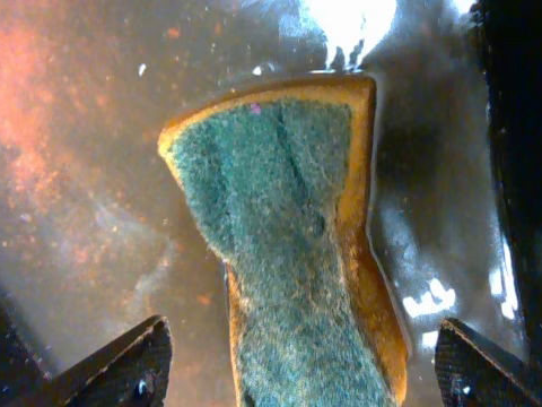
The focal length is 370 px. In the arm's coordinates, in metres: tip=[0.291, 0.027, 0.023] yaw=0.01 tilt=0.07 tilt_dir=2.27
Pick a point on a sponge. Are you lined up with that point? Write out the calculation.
Sponge: pixel (281, 226)
Where the gripper would land: (300, 335)
Error right in the picture ~ -0.006 m
Error up in the picture ~ 0.027 m
Picture right, in the arm's axes = (cos(yaw), sin(yaw)) = (cos(0.01), sin(0.01)) = (1.000, 0.010)
Picture up, in the arm's axes = (-sin(yaw), cos(yaw)) = (-0.010, 1.000)
Move = error right * picture right + error up * picture up = -0.006 * (1.000, 0.010) + 0.027 * (-0.010, 1.000) = (-0.006, 0.027) m
Goal = tip + move = (0.291, 0.027) + (-0.006, 0.027) = (0.285, 0.054) m
Distance to move = sqrt((-0.006)**2 + 0.027**2) = 0.028 m
Lined up (within 0.02 m)? 0.028 >= 0.02, so no
